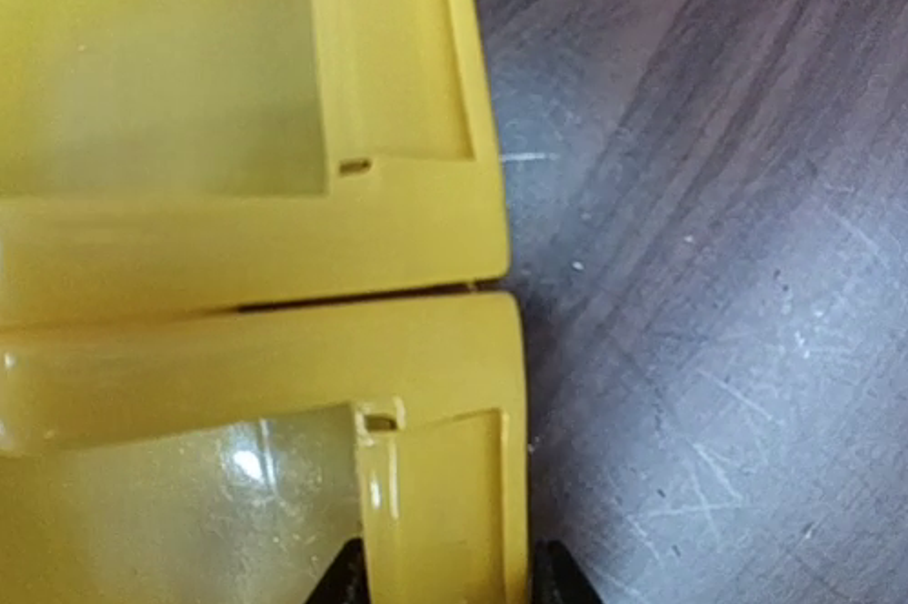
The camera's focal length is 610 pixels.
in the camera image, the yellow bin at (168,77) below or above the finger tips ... Above
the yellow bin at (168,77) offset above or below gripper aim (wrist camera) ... Up 7.2 centimeters
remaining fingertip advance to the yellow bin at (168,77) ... 5.8 centimeters
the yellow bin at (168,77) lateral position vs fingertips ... Left 6.1 centimeters
